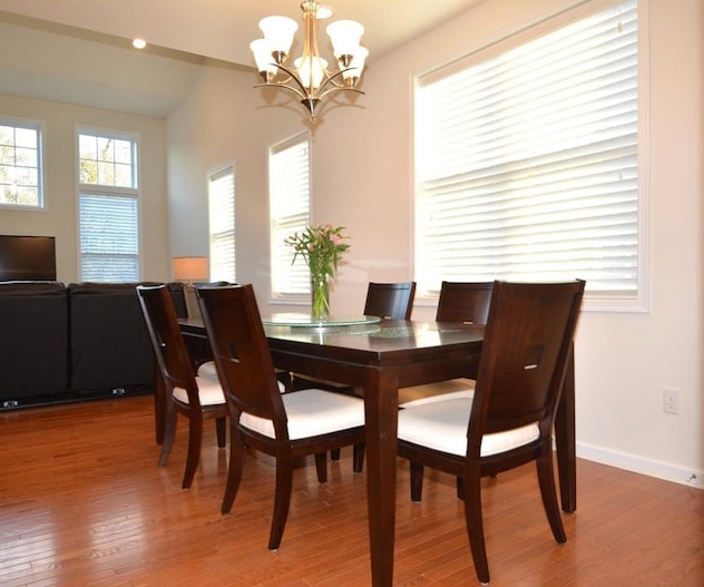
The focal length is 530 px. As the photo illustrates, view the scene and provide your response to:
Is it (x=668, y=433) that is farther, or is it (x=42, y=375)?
(x=42, y=375)

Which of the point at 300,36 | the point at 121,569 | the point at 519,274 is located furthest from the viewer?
the point at 300,36

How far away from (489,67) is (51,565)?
11.5ft

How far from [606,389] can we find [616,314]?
1.34 feet

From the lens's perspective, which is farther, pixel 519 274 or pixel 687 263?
pixel 519 274

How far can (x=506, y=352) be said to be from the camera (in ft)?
5.16

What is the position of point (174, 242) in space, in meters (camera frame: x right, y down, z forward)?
(-2.79, -0.80, 8.27)

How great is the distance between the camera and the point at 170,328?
2.44 m

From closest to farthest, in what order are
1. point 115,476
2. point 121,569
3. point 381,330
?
1. point 121,569
2. point 381,330
3. point 115,476

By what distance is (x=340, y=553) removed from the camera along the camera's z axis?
1.88 m

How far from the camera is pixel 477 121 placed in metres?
3.55

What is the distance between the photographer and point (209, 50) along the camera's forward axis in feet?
13.5

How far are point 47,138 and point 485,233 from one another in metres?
6.86

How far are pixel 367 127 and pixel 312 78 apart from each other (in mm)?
1573

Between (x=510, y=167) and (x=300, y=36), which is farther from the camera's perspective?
(x=300, y=36)

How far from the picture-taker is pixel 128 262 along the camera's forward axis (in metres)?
8.26

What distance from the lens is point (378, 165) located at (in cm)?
431

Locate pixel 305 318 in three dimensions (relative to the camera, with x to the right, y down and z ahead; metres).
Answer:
(-0.24, 0.13, 2.69)

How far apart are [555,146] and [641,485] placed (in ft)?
6.13

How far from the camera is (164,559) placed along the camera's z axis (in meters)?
1.85

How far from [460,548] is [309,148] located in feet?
13.5

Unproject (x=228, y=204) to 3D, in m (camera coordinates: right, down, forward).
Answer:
(-1.58, -1.14, 6.77)

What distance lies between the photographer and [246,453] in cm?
301
